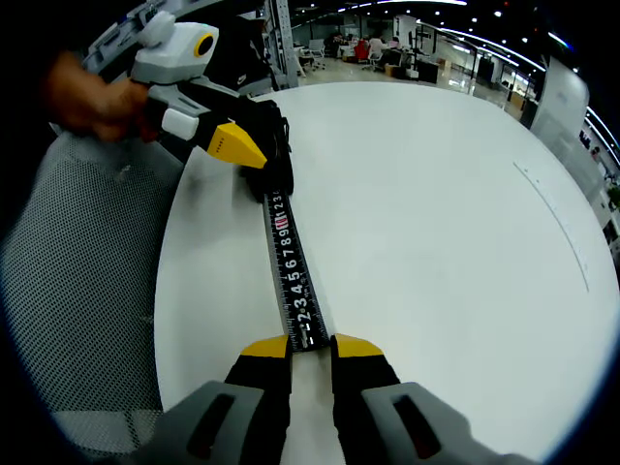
| measured depth of the spot at pixel 257,218 | 189 millimeters |
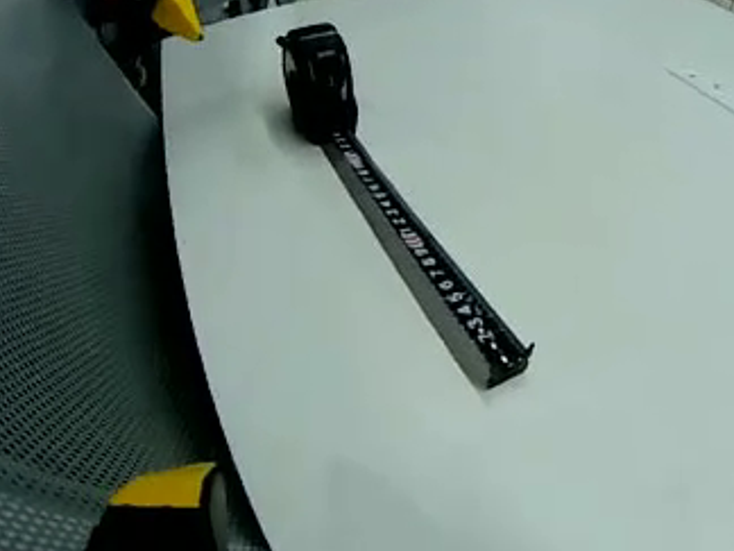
| measured depth of the spot at pixel 411,164 | 356 millimeters |
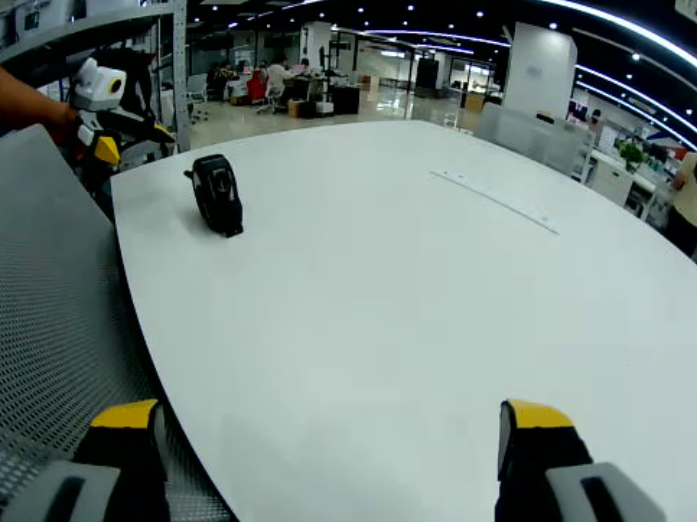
| measured depth of the spot at pixel 165,257 | 308 millimeters |
